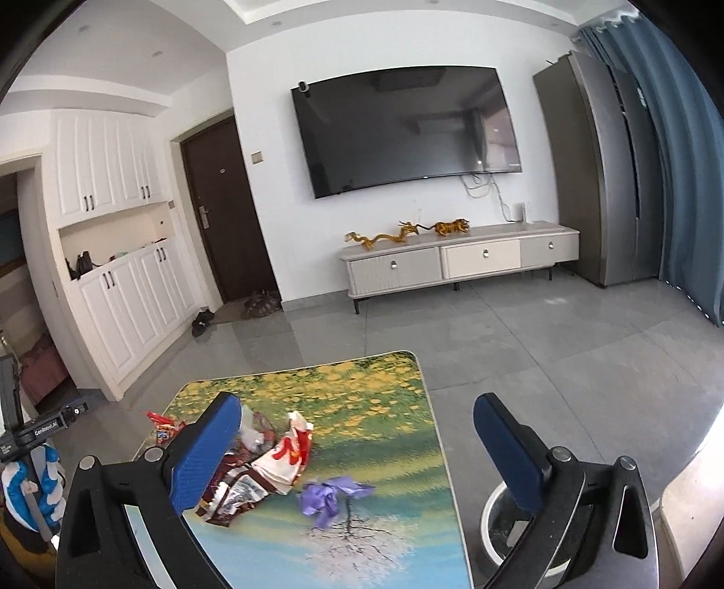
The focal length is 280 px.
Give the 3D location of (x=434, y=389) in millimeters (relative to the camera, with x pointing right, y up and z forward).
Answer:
(318, -306, 1101)

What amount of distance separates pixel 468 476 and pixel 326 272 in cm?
174.1

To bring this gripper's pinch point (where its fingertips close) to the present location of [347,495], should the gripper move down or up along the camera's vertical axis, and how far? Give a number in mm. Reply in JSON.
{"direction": "down", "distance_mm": 193}

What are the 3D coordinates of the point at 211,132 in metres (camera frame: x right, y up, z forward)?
(-1.521, 1.901, 2.134)

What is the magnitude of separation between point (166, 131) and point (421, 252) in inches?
112.24

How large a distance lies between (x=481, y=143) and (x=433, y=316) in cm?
132.3

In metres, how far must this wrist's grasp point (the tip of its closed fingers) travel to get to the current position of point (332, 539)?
0.25

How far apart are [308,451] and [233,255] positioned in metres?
2.76

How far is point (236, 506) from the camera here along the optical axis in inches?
11.04

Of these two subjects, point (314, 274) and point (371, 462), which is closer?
point (371, 462)

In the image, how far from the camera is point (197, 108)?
182.2 centimetres

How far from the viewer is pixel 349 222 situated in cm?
194.2

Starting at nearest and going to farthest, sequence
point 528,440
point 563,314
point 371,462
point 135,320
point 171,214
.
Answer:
point 528,440
point 371,462
point 563,314
point 135,320
point 171,214

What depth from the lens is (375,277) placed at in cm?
179.7

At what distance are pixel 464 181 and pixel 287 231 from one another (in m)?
1.38

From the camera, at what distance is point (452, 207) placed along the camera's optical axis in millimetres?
1859

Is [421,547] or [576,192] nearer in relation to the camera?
[421,547]

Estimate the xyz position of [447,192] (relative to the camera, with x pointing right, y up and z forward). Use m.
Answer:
(0.656, 0.896, 1.812)

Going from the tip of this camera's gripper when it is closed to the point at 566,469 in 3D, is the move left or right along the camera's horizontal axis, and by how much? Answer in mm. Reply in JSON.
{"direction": "right", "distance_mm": 59}

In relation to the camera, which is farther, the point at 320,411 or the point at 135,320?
the point at 135,320

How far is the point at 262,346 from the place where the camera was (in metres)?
1.79

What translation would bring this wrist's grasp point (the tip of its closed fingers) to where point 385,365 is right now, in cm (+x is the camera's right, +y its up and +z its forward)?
(5.5, -6.3, 42.1)

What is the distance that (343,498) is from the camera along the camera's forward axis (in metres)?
0.30

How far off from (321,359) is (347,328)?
1.122 feet

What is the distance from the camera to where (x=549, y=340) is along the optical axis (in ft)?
3.83

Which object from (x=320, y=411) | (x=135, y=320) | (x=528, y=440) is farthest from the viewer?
(x=135, y=320)

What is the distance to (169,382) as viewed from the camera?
1579 millimetres
